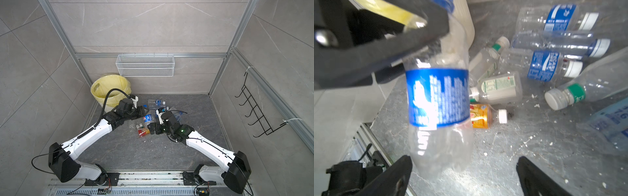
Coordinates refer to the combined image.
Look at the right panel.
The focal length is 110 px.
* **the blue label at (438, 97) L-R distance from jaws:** Left: 2 cm
